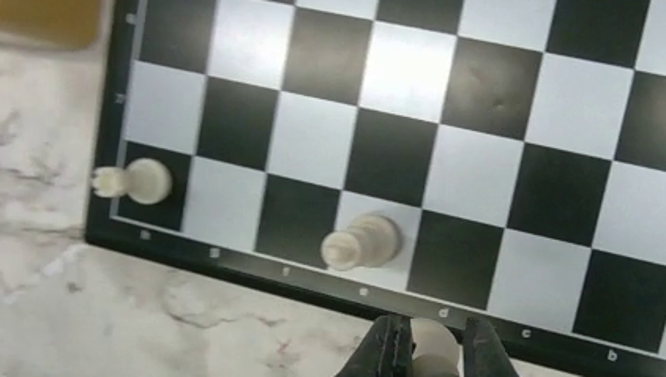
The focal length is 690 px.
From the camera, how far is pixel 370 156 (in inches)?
10.18

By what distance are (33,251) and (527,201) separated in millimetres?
226

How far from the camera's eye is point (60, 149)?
33.0 cm

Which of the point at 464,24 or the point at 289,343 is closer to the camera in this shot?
the point at 464,24

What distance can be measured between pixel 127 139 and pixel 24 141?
66mm

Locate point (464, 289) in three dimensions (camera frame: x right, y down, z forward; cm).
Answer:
(4.8, 3.7, 24.7)

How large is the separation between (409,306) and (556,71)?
3.97 inches

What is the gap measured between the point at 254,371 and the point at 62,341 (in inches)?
3.76

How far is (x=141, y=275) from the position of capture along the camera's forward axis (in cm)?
31.7

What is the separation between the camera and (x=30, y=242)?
337mm

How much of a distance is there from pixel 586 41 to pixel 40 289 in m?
0.261

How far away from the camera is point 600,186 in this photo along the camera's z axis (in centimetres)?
22.8

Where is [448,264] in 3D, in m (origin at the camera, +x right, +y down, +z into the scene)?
(0.043, 0.028, 0.249)

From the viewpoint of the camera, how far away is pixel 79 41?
1.035 ft

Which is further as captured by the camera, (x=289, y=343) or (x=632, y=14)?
(x=289, y=343)

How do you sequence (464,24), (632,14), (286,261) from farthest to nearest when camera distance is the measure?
(286,261)
(464,24)
(632,14)

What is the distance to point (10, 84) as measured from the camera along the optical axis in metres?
0.338

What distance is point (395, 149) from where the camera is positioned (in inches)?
10.03

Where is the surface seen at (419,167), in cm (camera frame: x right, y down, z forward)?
(3.2, -0.7, 25.2)

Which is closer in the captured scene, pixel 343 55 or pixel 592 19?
pixel 592 19

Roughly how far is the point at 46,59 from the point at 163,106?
0.073 metres

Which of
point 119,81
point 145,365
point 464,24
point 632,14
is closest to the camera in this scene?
point 632,14

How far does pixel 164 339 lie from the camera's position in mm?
314
